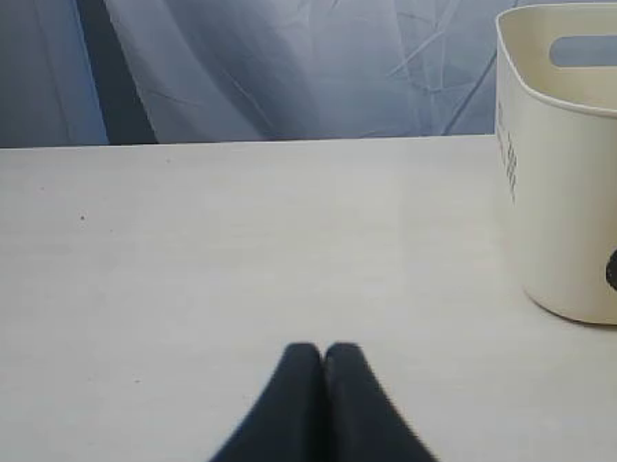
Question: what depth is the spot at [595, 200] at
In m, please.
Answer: ~0.367 metres

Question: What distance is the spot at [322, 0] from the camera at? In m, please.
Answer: ~0.743 metres

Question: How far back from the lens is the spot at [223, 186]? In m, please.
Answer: ~0.617 metres

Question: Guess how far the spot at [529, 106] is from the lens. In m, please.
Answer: ~0.383 metres

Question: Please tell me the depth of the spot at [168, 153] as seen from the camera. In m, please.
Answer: ~0.685 metres

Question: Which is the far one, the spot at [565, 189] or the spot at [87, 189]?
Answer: The spot at [87, 189]

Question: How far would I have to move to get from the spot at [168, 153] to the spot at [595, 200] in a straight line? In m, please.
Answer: ~0.440 metres

